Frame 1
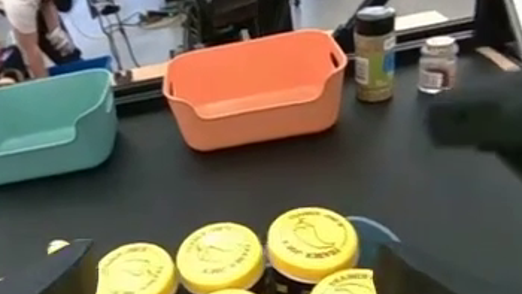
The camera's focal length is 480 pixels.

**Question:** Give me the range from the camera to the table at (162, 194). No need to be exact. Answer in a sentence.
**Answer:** From the viewpoint of this photo, the table at (162, 194) is 20 inches away.

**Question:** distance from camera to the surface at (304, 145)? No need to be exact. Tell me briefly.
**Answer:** The surface at (304, 145) is at a depth of 22 inches.

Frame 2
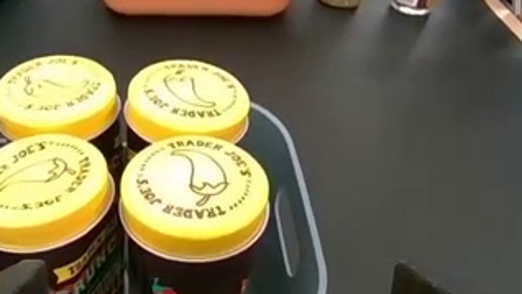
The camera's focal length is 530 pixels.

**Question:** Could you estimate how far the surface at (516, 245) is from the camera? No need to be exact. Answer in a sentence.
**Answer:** The distance from the camera to the surface at (516, 245) is 13 inches.

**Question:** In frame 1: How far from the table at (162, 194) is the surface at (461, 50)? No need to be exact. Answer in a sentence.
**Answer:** A straight line from the surface at (461, 50) to the table at (162, 194) would be 19 inches long.

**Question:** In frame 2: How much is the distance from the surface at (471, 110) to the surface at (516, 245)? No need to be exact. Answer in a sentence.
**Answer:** The surface at (471, 110) and the surface at (516, 245) sit about 6 inches from each other.

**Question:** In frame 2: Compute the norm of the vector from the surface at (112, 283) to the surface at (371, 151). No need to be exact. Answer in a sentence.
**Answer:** Measured in 3D, the distance from the surface at (112, 283) to the surface at (371, 151) is 9 inches.

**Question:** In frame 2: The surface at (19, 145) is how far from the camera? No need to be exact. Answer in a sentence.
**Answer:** Measured from the camera, the surface at (19, 145) is 7 inches away.

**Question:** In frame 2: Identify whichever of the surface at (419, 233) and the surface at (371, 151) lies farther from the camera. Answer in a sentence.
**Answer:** Between the surface at (419, 233) and the surface at (371, 151), the object deeper in the scene is the surface at (371, 151).

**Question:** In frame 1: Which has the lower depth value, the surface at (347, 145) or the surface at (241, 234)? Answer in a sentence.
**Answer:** Between the surface at (347, 145) and the surface at (241, 234), the one more in the foreground is the surface at (241, 234).

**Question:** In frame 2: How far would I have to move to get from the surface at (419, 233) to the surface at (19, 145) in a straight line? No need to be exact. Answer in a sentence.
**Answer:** The distance separating the surface at (419, 233) and the surface at (19, 145) is roughly 9 inches.

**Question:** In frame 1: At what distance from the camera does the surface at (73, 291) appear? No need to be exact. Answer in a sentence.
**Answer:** The camera sees the surface at (73, 291) at a depth of 3 inches.

